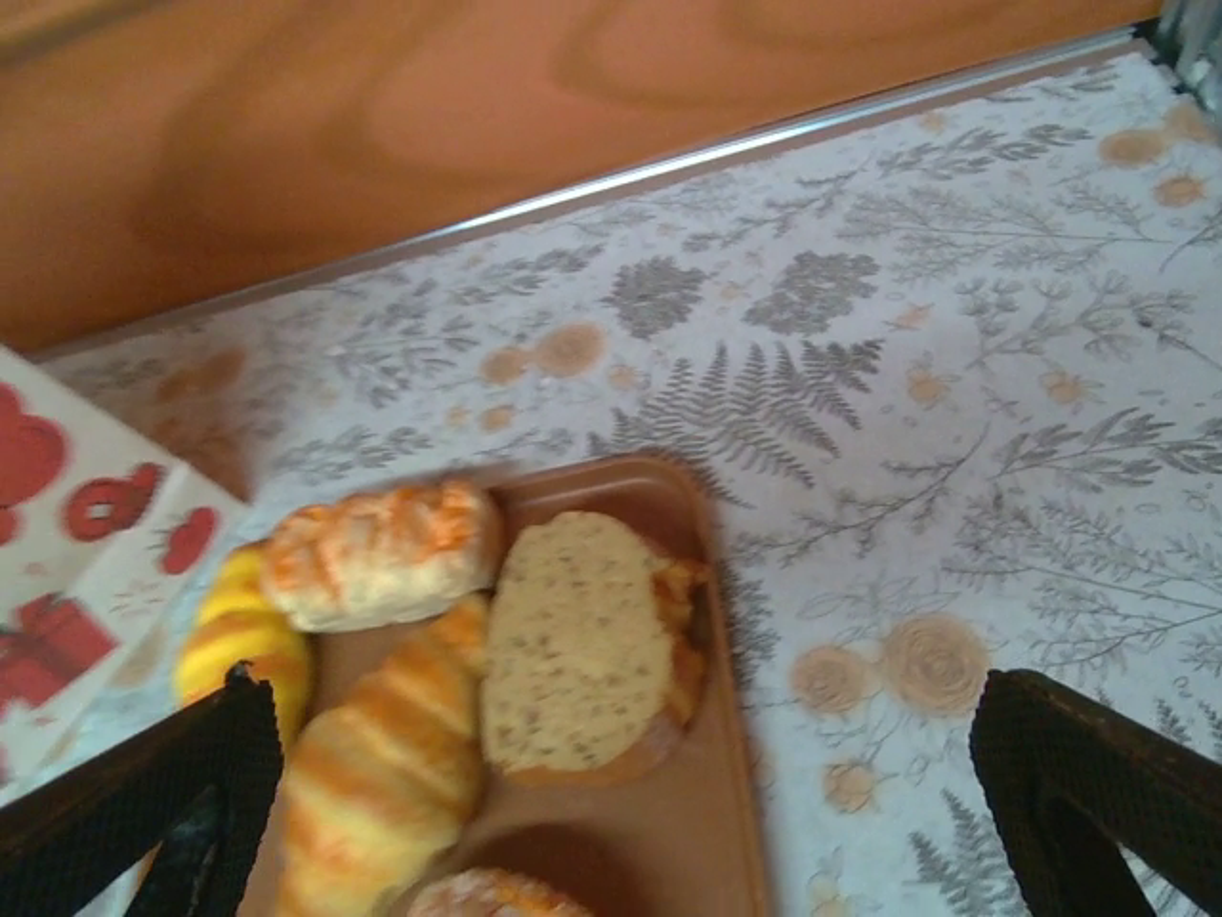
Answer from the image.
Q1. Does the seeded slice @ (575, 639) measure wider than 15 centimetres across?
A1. no

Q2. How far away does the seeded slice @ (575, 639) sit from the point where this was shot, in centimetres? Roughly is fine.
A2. Approximately 30 centimetres.

